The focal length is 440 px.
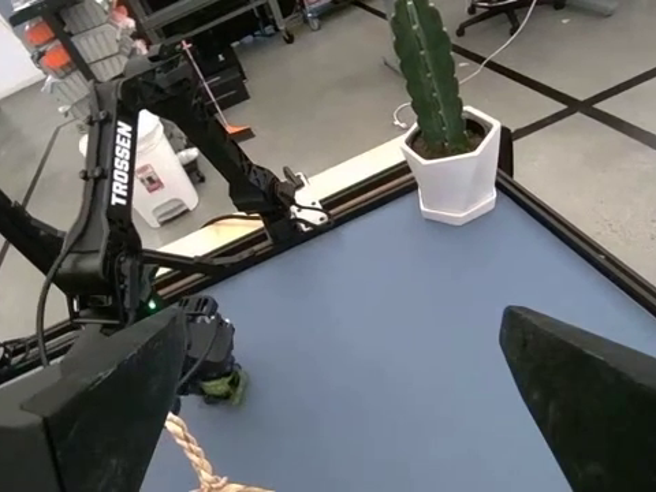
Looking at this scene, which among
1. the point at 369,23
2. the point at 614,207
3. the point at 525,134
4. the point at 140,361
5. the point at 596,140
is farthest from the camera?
the point at 369,23

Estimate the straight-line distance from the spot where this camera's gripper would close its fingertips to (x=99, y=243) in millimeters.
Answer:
382

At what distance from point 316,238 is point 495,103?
82.73 inches

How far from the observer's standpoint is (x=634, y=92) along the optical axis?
7.280 ft

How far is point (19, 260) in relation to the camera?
2780mm

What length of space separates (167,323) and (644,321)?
0.607 metres

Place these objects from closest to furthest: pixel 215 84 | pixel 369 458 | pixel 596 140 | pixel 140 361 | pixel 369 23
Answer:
pixel 140 361, pixel 369 458, pixel 596 140, pixel 215 84, pixel 369 23

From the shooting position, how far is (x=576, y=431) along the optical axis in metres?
0.084

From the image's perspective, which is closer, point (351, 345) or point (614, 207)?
point (351, 345)

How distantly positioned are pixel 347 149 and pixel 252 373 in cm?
214.3

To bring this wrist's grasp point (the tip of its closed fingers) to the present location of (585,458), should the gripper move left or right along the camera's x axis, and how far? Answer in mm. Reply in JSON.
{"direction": "right", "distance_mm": 43}

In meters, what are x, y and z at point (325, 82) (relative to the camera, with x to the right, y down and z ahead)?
(-0.022, -1.252, 3.394)

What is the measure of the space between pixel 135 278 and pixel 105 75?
2470mm

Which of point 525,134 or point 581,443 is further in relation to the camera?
point 525,134

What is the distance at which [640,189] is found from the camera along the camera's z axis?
1792 mm

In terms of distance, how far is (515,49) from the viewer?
2863 millimetres

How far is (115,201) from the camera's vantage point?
0.442 meters

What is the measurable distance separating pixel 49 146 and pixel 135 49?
6.682ft

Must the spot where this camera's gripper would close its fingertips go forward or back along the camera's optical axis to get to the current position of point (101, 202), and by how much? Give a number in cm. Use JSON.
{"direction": "forward", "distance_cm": 32.0}

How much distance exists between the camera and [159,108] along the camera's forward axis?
540mm

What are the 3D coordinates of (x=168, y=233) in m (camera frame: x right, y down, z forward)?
(-0.941, -0.076, 2.543)

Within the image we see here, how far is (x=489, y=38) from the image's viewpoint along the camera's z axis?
308.2cm

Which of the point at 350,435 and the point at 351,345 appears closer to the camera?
the point at 350,435

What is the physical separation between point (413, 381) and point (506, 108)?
88.85 inches

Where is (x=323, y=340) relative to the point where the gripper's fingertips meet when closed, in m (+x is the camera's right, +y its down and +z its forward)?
(-0.012, 0.120, 0.539)

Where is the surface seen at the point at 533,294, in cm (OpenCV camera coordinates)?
(27.4, 6.5, 60.6)

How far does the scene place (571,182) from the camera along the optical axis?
6.308 ft
